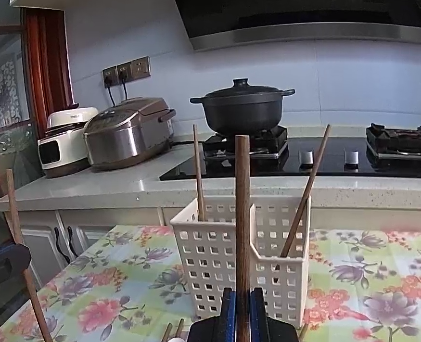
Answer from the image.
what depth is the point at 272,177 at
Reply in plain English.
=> The point at 272,177 sits about 61.6 centimetres away.
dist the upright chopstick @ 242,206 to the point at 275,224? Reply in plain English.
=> Around 26.8 centimetres, point to point.
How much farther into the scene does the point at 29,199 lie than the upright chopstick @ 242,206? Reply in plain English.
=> By about 73.3 centimetres.
